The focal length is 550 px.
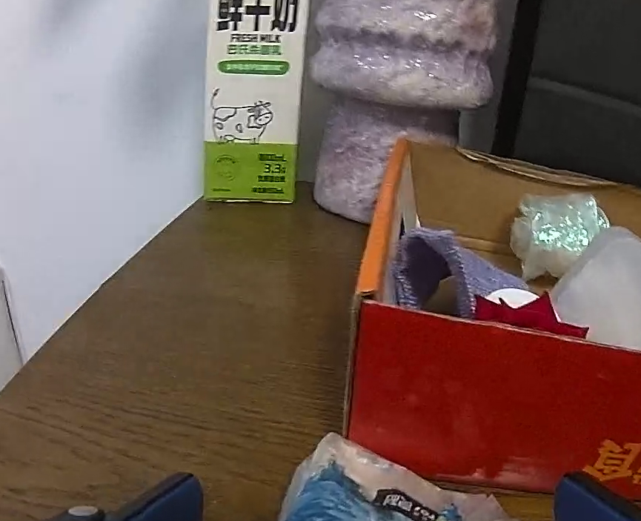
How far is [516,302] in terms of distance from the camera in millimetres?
232

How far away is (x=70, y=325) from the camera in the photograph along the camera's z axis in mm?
273

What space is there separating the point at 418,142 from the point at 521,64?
94 millimetres

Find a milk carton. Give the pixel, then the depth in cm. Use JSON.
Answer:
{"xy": [256, 67], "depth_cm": 39.3}

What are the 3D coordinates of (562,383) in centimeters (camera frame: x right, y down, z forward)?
(7.4, 3.6, 15.4)

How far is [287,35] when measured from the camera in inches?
15.08

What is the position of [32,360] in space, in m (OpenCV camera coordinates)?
(-0.143, 0.044, 0.243)

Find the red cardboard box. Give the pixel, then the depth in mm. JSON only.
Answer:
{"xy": [533, 416], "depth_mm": 162}

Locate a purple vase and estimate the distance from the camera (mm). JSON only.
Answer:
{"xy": [407, 45], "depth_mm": 339}

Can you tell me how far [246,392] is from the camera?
233mm

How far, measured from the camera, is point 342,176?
408 millimetres

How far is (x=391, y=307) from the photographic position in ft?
0.514

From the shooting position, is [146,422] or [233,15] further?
[233,15]

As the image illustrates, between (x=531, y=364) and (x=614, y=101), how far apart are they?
0.270m

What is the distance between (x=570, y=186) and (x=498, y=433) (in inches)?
9.43

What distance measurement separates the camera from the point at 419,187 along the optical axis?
37.3cm

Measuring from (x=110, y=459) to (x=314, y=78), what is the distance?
293mm

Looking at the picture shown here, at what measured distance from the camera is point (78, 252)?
625mm

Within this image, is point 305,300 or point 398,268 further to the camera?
point 305,300

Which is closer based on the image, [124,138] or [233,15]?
[233,15]
